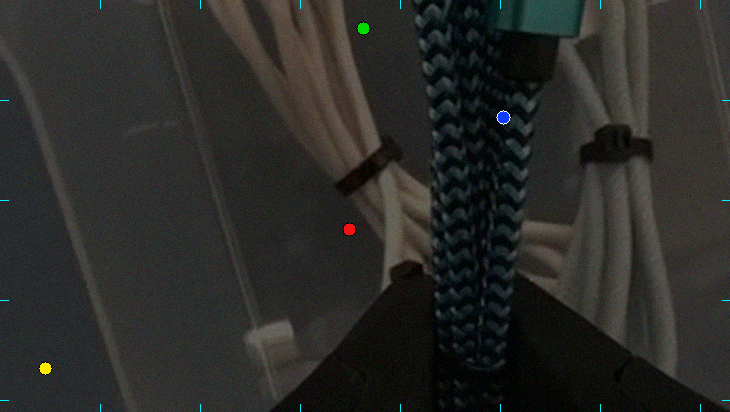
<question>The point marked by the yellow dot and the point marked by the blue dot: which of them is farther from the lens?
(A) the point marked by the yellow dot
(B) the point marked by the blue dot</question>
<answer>A</answer>
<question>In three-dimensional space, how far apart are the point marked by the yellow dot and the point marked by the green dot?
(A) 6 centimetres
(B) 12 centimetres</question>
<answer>B</answer>
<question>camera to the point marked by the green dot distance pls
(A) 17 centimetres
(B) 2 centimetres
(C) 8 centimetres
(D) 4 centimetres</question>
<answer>A</answer>
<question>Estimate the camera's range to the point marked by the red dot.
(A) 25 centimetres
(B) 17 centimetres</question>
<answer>B</answer>
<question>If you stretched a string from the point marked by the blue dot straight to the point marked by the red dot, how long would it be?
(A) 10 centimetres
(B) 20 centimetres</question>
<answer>A</answer>
